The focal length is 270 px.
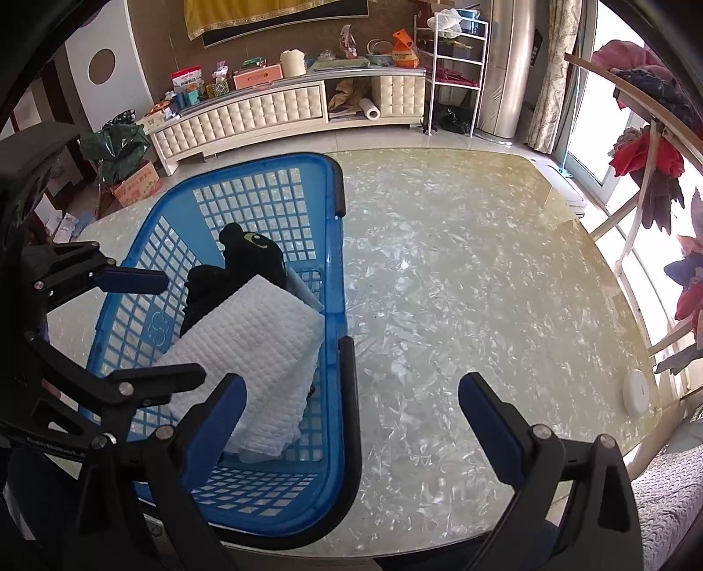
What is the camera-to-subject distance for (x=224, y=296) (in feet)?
0.65

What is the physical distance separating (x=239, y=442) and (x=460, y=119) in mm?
1876

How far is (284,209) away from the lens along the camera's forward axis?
243 millimetres

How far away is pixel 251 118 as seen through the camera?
4.005ft

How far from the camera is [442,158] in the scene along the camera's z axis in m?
0.43

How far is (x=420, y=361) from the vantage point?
0.781ft

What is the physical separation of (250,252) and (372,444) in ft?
0.63

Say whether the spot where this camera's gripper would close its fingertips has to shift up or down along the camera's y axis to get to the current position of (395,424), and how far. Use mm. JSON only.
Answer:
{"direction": "down", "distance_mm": 70}

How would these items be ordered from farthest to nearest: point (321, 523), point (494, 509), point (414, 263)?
point (414, 263)
point (494, 509)
point (321, 523)

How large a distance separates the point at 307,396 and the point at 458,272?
20.9 cm

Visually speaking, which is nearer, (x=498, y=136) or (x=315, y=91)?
(x=315, y=91)

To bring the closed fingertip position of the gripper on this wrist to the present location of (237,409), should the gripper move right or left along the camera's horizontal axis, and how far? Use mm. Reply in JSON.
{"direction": "left", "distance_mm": 50}

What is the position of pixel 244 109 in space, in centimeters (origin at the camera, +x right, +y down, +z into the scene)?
(-61.9, -107.6, 116.0)

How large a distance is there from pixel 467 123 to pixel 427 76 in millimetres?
414

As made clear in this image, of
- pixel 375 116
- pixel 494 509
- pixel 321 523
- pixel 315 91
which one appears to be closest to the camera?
pixel 321 523

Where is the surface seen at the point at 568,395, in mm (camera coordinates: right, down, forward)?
(223, 101, 200)

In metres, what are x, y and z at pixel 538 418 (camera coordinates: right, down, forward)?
(0.177, 0.114, 0.194)

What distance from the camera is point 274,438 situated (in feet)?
0.54

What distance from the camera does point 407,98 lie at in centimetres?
122.7

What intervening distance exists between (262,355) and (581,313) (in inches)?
14.02

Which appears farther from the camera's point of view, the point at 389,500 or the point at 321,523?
the point at 389,500

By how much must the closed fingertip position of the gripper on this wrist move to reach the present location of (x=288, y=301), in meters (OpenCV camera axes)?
(-0.047, -0.035, 0.056)

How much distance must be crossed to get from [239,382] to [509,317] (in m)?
0.27

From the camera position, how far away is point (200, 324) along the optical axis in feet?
0.54

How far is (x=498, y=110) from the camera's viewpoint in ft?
3.90

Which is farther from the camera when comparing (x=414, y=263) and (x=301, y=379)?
(x=414, y=263)

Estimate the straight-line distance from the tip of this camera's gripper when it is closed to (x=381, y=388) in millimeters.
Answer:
109
